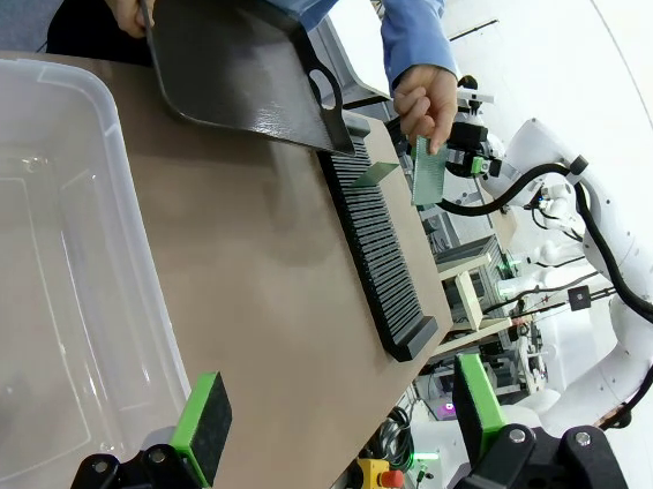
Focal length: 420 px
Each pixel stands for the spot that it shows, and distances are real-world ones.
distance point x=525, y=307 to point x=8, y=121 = 3.102 m
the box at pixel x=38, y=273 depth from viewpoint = 0.288 m
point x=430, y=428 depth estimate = 1.006 m
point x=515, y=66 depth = 3.317 m
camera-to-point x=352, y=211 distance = 0.750 m
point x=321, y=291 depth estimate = 0.630 m
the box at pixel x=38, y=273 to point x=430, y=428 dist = 0.995 m
